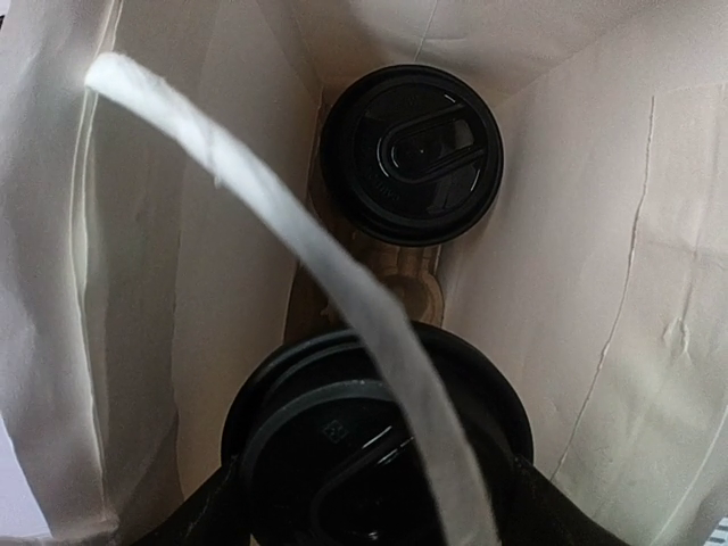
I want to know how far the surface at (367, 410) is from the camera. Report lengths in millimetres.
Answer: 82 millimetres
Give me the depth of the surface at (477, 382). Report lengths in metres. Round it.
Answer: 0.09 metres
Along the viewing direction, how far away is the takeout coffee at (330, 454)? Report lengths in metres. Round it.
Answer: 0.08 metres
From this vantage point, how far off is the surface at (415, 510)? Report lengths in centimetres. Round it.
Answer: 8 centimetres
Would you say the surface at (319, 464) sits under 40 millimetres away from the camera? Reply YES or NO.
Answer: NO
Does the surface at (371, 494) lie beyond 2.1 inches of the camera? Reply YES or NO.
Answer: YES
